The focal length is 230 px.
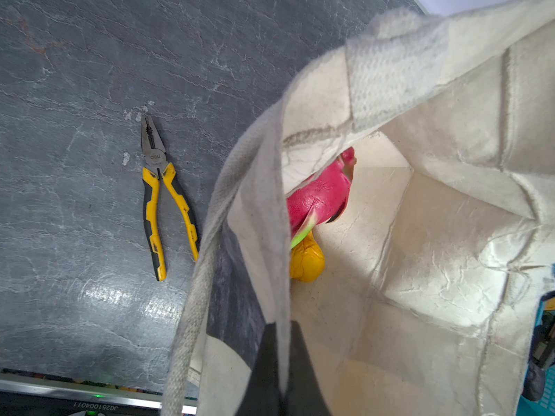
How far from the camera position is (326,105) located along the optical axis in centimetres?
8.0

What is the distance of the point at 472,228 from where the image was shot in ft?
0.754

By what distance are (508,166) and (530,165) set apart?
0.014 m

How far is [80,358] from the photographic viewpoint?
25.9 centimetres

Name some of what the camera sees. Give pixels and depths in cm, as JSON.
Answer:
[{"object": "dragon fruit", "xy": [322, 194], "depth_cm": 24.1}]

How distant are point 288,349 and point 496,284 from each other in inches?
9.91

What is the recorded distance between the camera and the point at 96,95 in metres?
0.253

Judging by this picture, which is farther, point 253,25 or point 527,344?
point 253,25

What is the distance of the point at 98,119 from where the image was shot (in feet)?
0.834

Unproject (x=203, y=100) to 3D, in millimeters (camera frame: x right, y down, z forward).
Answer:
(-95, -128, 295)

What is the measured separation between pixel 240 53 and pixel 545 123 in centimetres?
31.1

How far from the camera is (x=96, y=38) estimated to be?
0.251 meters

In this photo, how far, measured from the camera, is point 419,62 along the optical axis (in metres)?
0.078

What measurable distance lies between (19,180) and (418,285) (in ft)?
1.453

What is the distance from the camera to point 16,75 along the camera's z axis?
22.7 centimetres

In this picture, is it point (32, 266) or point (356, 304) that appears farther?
point (356, 304)

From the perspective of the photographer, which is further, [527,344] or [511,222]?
[527,344]

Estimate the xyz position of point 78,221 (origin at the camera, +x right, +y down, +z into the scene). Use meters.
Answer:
(-0.216, 0.013, 0.251)
